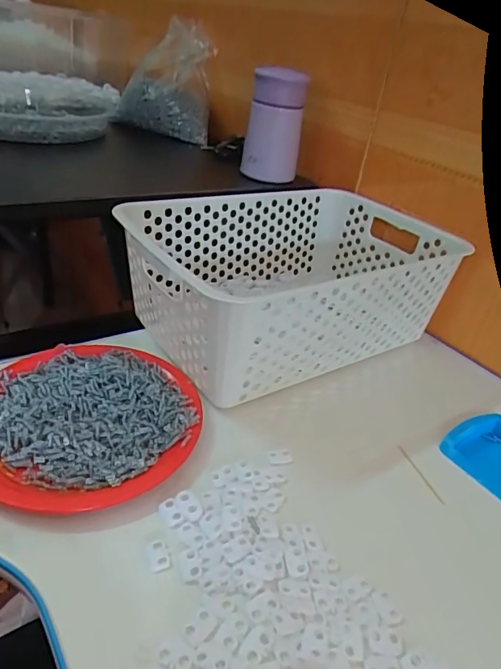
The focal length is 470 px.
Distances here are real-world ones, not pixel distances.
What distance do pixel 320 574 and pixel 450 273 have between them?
300 mm

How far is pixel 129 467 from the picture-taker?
31.2 cm

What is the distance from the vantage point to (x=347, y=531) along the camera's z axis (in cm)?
30.2

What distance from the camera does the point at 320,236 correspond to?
58.6cm

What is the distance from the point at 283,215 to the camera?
542mm

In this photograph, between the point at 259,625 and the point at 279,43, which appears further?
the point at 279,43

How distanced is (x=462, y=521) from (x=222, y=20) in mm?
725

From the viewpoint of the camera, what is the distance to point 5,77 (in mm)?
857

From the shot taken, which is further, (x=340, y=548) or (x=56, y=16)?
(x=56, y=16)

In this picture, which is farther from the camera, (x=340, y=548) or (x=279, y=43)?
(x=279, y=43)

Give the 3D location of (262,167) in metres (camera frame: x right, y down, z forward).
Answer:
(0.015, -0.214, 0.599)

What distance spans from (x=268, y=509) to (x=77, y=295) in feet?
6.36

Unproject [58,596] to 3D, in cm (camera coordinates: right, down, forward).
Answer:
(-10.2, 14.0, 24.9)

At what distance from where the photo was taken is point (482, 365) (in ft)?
1.57

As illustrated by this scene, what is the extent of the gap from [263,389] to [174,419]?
3.18 inches

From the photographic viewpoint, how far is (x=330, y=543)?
29.3 centimetres

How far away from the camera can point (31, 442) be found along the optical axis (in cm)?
32.2

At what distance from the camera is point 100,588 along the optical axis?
25.5 centimetres

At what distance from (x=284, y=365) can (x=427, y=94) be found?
0.31 metres

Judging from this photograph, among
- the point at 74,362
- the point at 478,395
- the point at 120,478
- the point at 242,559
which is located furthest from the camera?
the point at 478,395

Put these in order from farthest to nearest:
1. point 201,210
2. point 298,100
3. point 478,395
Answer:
point 298,100, point 201,210, point 478,395

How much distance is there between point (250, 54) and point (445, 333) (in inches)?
20.10

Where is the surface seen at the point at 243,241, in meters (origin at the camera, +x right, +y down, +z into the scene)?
(-0.008, -0.105, 0.530)
